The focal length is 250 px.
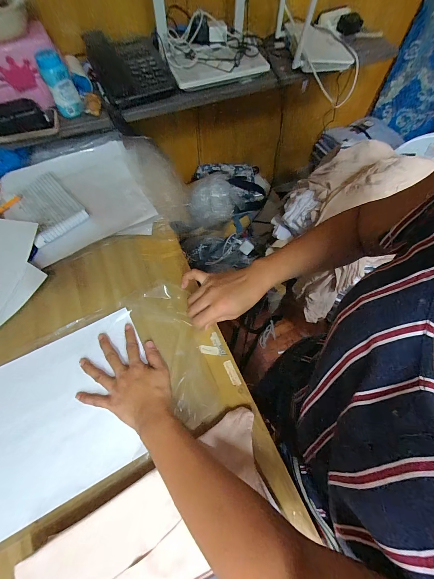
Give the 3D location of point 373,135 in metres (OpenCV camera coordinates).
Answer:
(0.703, -0.691, 1.109)

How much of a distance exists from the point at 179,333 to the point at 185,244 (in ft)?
1.424

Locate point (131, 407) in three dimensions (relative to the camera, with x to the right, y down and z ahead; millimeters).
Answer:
(-107, 147, 310)

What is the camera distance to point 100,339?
37.4 cm

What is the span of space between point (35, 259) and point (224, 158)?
83.6 centimetres

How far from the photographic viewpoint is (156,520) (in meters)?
0.267

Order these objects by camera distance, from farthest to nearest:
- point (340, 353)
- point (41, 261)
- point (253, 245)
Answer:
point (253, 245), point (41, 261), point (340, 353)

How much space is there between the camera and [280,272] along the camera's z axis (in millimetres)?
349

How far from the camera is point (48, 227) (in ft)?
1.483

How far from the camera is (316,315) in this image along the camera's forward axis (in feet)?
2.593

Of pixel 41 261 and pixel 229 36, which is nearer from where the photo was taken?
pixel 41 261

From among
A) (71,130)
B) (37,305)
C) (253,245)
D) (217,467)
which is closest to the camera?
(217,467)

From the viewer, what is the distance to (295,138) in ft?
3.170

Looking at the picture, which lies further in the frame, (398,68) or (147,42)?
(398,68)

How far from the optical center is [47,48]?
18.30 inches

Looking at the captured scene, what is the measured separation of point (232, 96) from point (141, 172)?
313 millimetres

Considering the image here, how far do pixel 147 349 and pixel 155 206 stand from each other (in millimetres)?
278

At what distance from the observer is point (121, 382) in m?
0.333

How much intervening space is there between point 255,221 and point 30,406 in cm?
88.8

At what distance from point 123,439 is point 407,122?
5.270ft

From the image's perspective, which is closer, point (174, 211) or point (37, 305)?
point (37, 305)

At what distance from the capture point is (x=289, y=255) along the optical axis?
35.1 centimetres

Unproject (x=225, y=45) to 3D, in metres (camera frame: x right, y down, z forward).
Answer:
(0.021, -0.569, 0.577)
